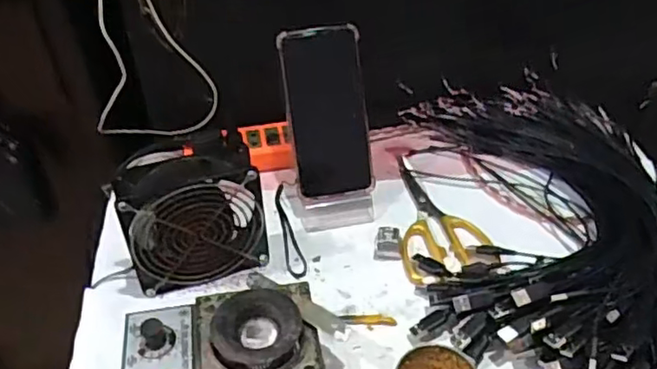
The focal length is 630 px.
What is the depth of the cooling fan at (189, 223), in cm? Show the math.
Edges: (170, 139), (210, 282)
True size parallel to the image plane ≈ 13.3 cm
Size in pixels = √((210 − 170)² + (282 − 139)²) = 148 px
Depth = focal length × true size ÷ size in pixels = 630 × 13.3 ÷ 148 = 56.6 cm
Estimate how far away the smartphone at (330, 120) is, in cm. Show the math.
Edges: (316, 26), (339, 194)
True size parallel to the image plane ≈ 16.8 cm
Size in pixels = √((339 − 316)² + (194 − 26)²) = 170 px
Depth = focal length × true size ÷ size in pixels = 630 × 16.8 ÷ 170 = 62.3 cm
